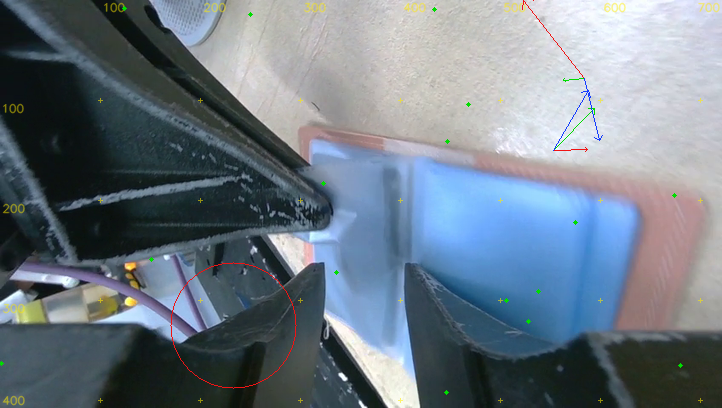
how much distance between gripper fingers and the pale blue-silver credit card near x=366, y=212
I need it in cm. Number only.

2.6

